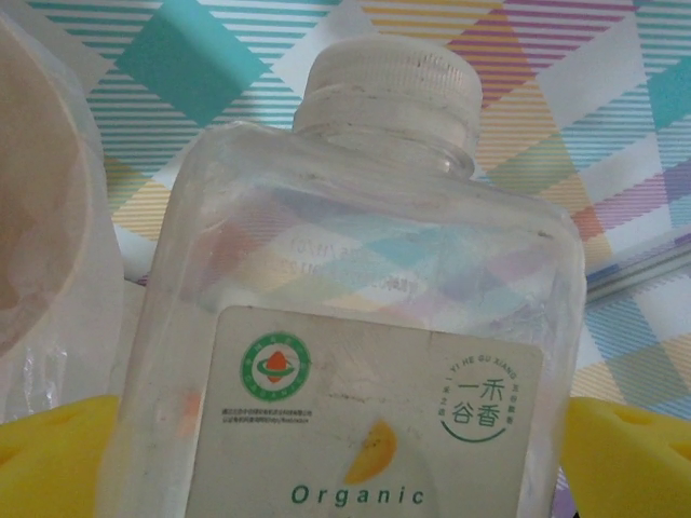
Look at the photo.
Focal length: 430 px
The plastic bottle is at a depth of 7.6 centimetres.
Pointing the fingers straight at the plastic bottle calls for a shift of 0.2 centimetres right and 2.6 centimetres up.
